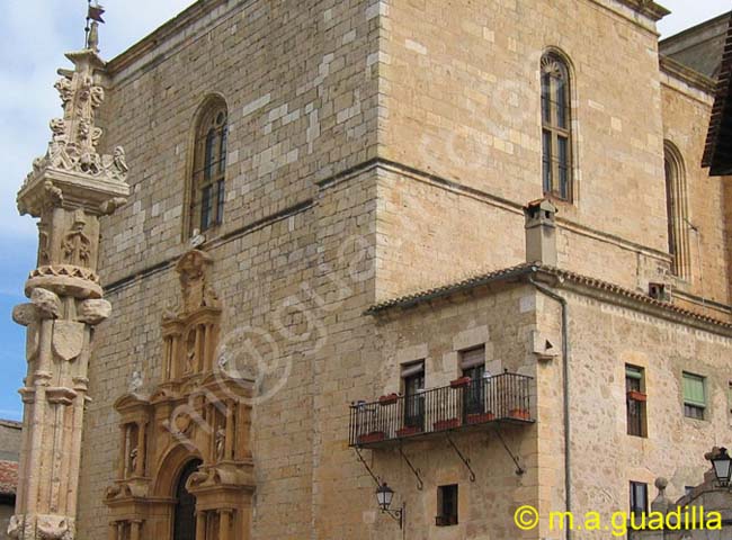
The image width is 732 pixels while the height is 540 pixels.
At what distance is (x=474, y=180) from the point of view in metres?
22.4

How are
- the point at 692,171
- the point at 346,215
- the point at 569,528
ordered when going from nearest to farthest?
the point at 569,528, the point at 346,215, the point at 692,171

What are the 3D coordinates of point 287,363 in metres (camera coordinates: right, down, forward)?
(-1.38, 1.66, 21.97)

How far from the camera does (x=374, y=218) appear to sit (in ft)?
68.0

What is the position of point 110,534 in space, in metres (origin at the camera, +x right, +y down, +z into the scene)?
(-5.10, 5.31, 24.88)

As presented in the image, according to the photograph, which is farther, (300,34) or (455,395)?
(300,34)

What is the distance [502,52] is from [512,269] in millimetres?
6745

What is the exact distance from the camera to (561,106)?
971 inches

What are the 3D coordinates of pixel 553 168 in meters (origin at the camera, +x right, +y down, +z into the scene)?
(3.65, -1.98, 24.19)

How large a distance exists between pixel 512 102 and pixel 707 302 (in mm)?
7062

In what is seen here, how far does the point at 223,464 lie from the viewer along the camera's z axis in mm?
22188

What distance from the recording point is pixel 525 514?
17.0 metres

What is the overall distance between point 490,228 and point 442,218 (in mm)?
1183

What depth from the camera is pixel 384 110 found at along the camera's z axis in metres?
21.4

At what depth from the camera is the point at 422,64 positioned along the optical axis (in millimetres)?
22188

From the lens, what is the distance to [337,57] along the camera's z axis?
2272cm

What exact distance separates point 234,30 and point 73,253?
45.3ft

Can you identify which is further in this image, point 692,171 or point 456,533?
point 692,171

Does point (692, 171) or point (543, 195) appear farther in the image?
point (692, 171)

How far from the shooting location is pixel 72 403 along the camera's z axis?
12695 millimetres

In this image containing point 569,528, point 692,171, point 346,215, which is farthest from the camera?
point 692,171

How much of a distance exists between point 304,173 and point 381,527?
7072 millimetres

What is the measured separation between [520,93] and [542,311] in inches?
278
